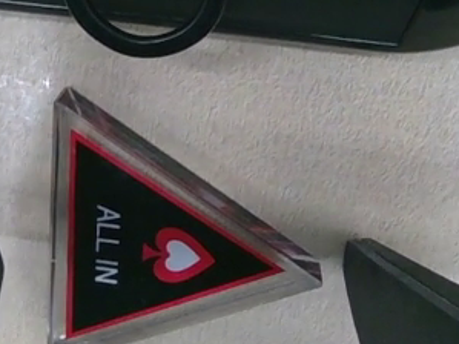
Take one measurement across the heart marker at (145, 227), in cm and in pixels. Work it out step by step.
True size ≈ 5.1 cm
Opposite edges: (55, 225), (279, 232)
Apparent size = sqrt((279 - 55)^2 + (232 - 225)^2) = 224 px
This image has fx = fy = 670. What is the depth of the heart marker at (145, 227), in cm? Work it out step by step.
Distance from the camera = focal length * true size / apparent size = 670 * 5.1 / 224 = 15.3 cm
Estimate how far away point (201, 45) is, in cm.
13.9
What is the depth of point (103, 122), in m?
0.144
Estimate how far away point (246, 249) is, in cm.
14.8
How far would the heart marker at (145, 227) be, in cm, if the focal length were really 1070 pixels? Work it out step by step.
Distance from the camera = focal length * true size / apparent size = 1070 * 5.1 / 224 = 24.4 cm
